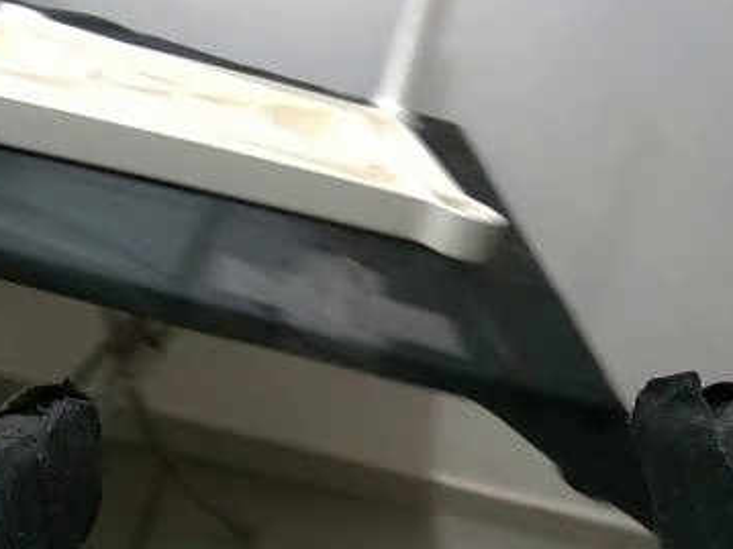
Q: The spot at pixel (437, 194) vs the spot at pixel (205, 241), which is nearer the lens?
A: the spot at pixel (205, 241)
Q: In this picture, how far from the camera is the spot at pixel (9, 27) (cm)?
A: 88.2 centimetres
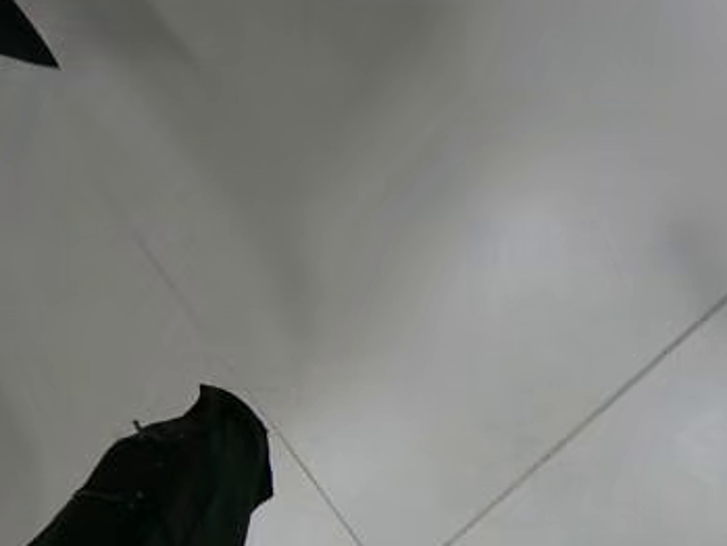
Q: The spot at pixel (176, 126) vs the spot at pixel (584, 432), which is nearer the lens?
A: the spot at pixel (584, 432)
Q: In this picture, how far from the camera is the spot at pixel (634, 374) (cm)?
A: 53.5 centimetres
